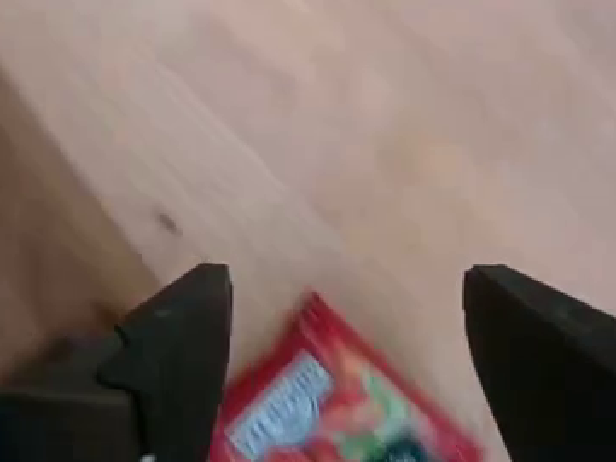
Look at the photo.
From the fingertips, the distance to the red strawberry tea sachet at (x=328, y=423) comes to 3 inches.
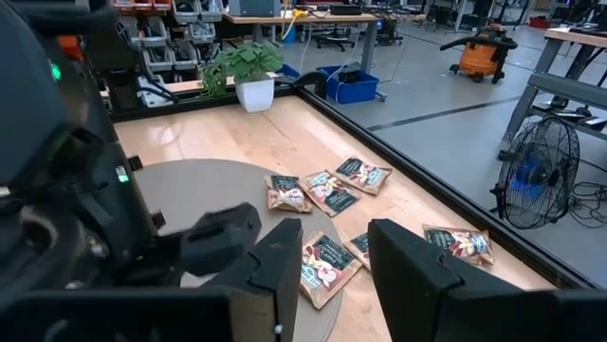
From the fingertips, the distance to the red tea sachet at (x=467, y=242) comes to 13 inches.
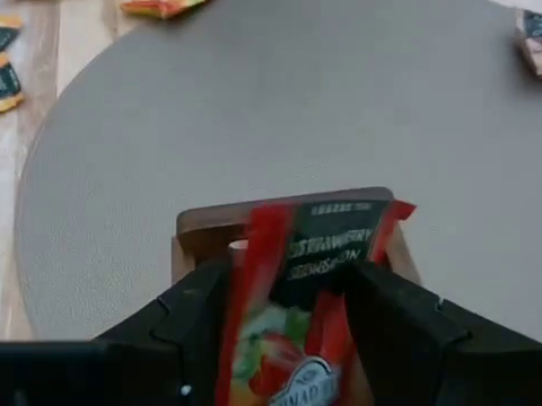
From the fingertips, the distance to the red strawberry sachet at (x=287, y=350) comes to 1 inch.
